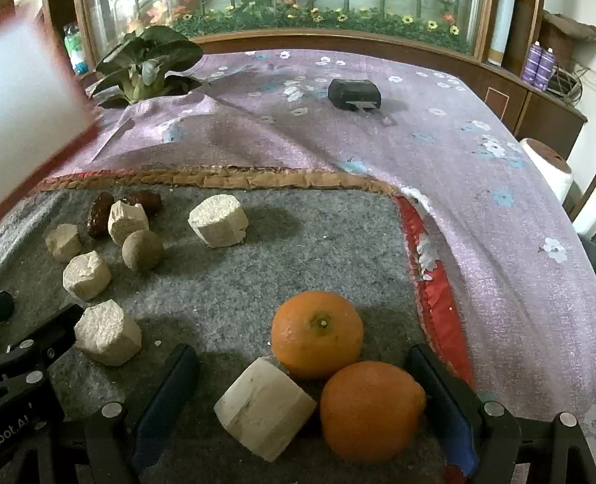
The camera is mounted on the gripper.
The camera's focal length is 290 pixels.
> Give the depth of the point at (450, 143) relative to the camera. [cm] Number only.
24.4
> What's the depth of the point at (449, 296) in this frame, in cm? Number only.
12.5
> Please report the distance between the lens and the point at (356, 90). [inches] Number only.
10.8
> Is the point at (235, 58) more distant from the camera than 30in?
no
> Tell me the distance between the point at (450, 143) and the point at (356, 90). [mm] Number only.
110
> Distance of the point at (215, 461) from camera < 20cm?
yes
